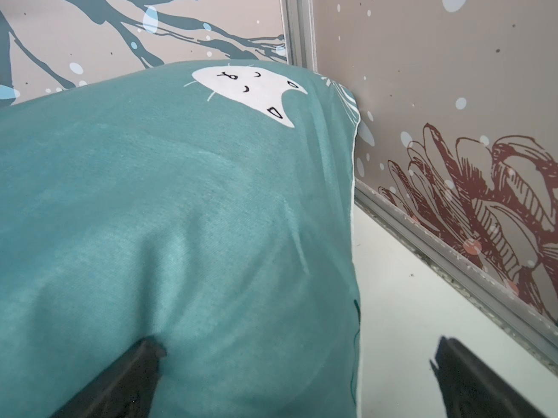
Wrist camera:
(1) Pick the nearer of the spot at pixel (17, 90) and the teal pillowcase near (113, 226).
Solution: The teal pillowcase near (113, 226).
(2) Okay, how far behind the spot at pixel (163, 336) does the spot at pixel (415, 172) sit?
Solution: ~24.5 cm.
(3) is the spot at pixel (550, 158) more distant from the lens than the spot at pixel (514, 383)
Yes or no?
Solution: Yes.
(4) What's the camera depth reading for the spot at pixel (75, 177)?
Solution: ~12.1 cm.
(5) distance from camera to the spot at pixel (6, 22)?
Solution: ~35.7 cm.
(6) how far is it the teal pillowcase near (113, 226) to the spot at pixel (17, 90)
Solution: ~43.6 cm.
